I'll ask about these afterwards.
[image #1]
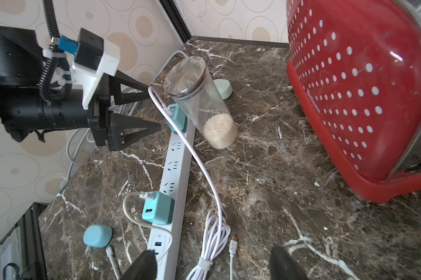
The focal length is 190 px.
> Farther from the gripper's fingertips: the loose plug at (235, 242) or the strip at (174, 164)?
the strip
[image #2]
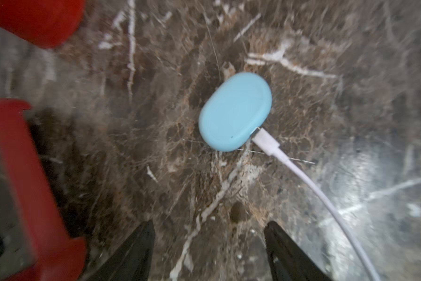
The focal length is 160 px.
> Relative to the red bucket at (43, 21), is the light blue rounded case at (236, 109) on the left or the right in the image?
right
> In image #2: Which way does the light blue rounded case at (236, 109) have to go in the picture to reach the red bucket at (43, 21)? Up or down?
up
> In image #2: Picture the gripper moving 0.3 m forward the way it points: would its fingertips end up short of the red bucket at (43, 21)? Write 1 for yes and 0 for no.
0
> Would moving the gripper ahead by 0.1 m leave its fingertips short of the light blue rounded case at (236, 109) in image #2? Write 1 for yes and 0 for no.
0
